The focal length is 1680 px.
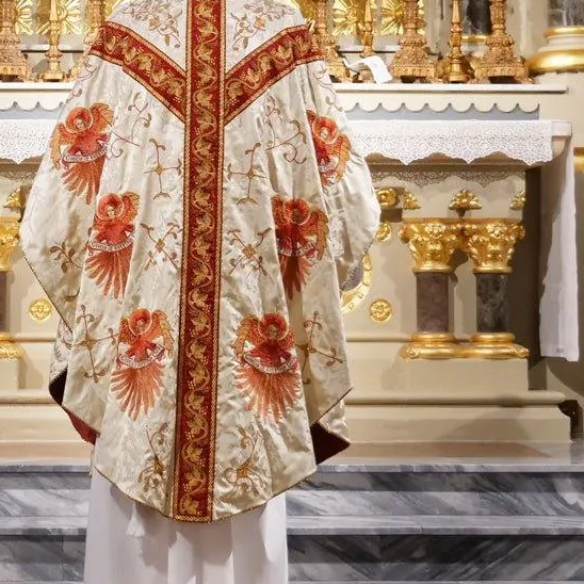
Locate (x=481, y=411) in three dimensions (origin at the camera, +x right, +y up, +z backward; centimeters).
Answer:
(76, -48, -682)

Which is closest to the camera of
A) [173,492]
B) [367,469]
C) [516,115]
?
[173,492]

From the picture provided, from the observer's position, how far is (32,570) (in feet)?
17.3

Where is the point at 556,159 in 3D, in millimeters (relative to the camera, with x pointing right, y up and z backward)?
(1093, 549, -6959)

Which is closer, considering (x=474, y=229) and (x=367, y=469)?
(x=367, y=469)

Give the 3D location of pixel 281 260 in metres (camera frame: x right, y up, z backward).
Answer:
(-0.03, 0.09, -4.72)

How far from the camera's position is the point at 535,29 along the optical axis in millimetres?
7828

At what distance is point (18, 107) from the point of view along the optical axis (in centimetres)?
658

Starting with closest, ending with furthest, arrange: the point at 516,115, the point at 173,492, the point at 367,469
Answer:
1. the point at 173,492
2. the point at 367,469
3. the point at 516,115

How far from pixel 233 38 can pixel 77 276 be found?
0.81m

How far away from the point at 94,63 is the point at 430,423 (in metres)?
2.61

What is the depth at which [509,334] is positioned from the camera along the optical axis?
22.7 ft

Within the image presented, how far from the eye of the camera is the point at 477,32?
7887mm

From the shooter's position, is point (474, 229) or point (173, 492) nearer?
point (173, 492)

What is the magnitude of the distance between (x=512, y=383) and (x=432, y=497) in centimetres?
128

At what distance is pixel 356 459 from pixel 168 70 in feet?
6.14

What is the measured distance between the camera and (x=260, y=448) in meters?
4.57

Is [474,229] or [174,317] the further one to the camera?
[474,229]

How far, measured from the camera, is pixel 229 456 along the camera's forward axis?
4.55 meters

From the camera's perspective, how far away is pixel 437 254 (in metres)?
6.85

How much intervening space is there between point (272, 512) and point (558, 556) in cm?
119

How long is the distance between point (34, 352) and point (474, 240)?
187 centimetres

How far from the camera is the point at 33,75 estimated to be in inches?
286
